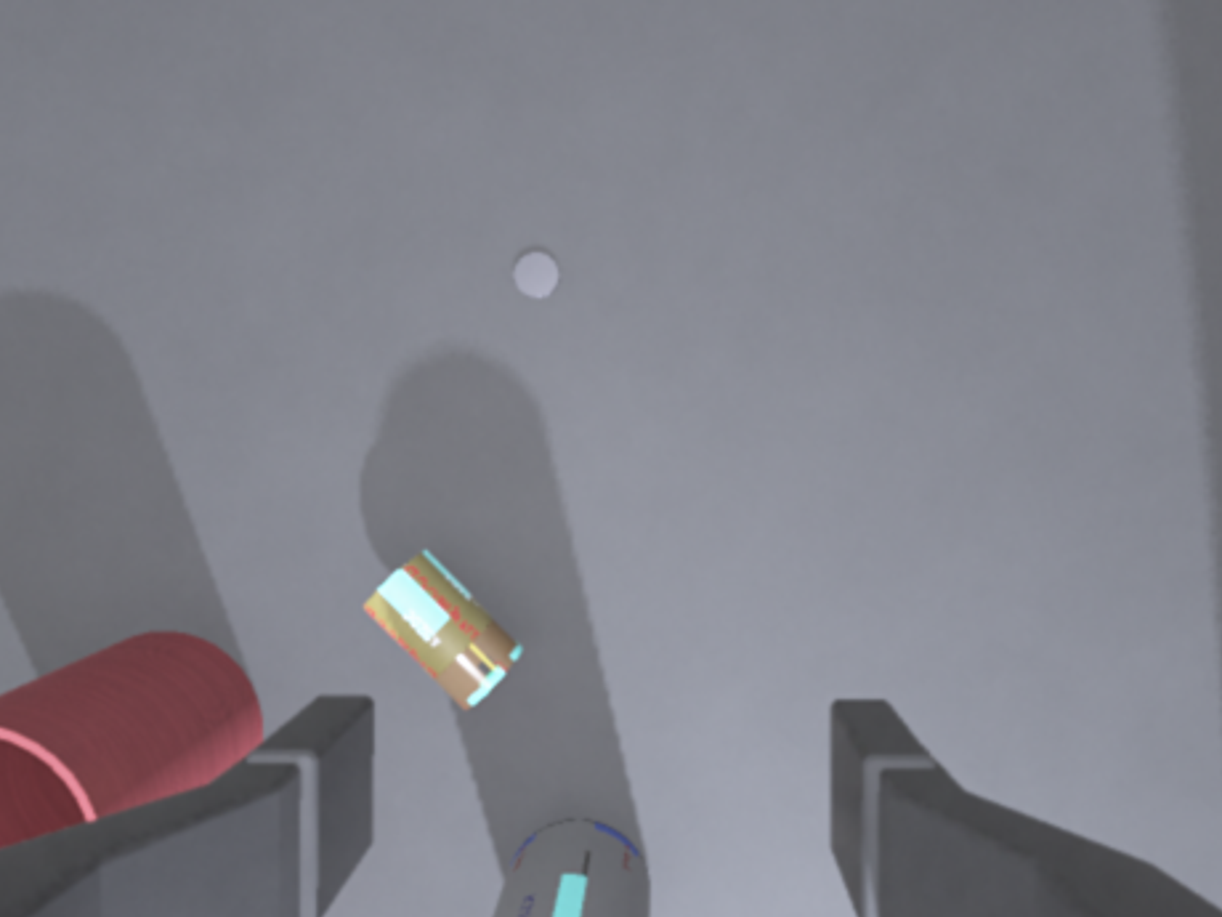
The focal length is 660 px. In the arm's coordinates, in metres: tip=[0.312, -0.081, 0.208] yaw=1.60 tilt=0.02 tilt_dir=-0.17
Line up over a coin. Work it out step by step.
Coin: at (537, 275)
Going straight down, the gripper lands at: (643, 535)
Gap right in the image ~ -0.047 m
Gap up in the image ~ 0.117 m
Image right, in the arm's axes = (cos(yaw), sin(yaw)) = (cos(1.60), sin(1.60)) = (-0.029, 1.000)
Image up, in the arm's axes = (-sin(yaw), cos(yaw)) = (-1.000, -0.029)
Move = gap right * image right + gap up * image up = -0.047 * (-0.029, 1.000) + 0.117 * (-1.000, -0.029) = (-0.116, -0.050) m
New position = tip + move = (0.312, -0.081) + (-0.116, -0.050) = (0.196, -0.131) m
Length of the move = sqrt((-0.116)**2 + (-0.050)**2) = 0.126 m
Lined up before moving (within 0.02 m)? 0.126 >= 0.02, so no
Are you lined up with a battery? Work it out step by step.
Battery: at (444, 628)
Going straight down, the gripper lands at: (643, 535)
Gap right in the image ~ -0.079 m
Gap up in the image ~ -0.032 m
Image right, in the arm's axes = (cos(yaw), sin(yaw)) = (cos(1.60), sin(1.60)) = (-0.029, 1.000)
Image up, in the arm's axes = (-sin(yaw), cos(yaw)) = (-1.000, -0.029)
Move = gap right * image right + gap up * image up = -0.079 * (-0.029, 1.000) + (-0.032) * (-1.000, -0.029) = (0.034, -0.078) m
New position = tip + move = (0.312, -0.081) + (0.034, -0.078) = (0.346, -0.159) m
Length of the move = sqrt(0.034**2 + (-0.078)**2) = 0.085 m
Lined up (within 0.02 m)? 0.085 >= 0.02, so no
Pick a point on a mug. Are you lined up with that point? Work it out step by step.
Mug: at (112, 734)
Going straight down, the gripper lands at: (643, 535)
Gap right in the image ~ -0.187 m
Gap up in the image ~ -0.059 m
Image right, in the arm's axes = (cos(yaw), sin(yaw)) = (cos(1.60), sin(1.60)) = (-0.029, 1.000)
Image up, in the arm's axes = (-sin(yaw), cos(yaw)) = (-1.000, -0.029)
Move = gap right * image right + gap up * image up = -0.187 * (-0.029, 1.000) + (-0.059) * (-1.000, -0.029) = (0.064, -0.185) m
New position = tip + move = (0.312, -0.081) + (0.064, -0.185) = (0.376, -0.266) m
Length of the move = sqrt(0.064**2 + (-0.185)**2) = 0.196 m
Lined up (within 0.02 m)? 0.196 >= 0.02, so no
